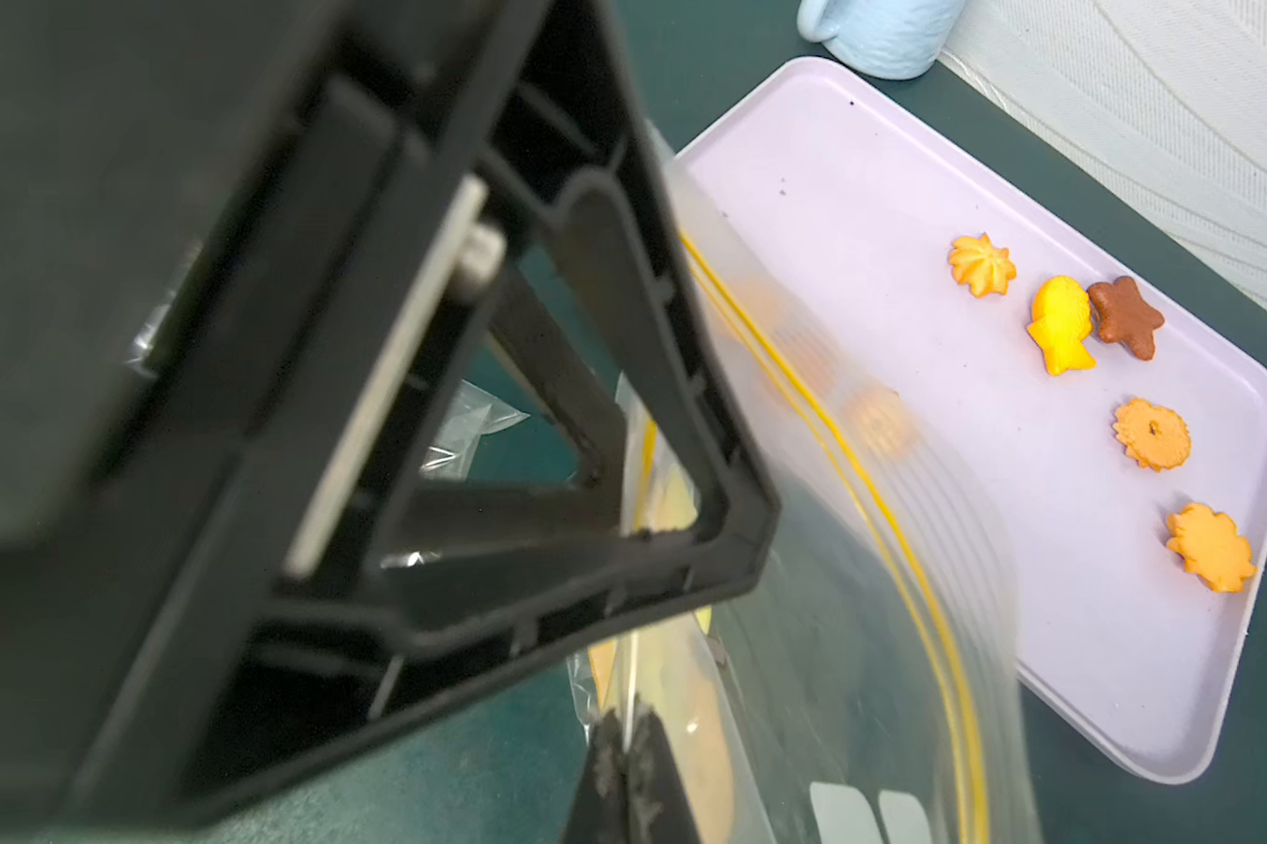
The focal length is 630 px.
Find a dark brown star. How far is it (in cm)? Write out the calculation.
Position in the image: (1125, 316)
Edges: (1118, 278), (1139, 359)
Size in pixels = √((1139 − 1118)² + (359 − 278)²) = 84 px
Actual size ≈ 4.9 cm
Distance = focal length × actual size / size in pixels = 630 × 4.9 / 84 = 36.8 cm
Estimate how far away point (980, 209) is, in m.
0.439
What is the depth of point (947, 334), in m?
0.385
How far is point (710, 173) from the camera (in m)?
0.411
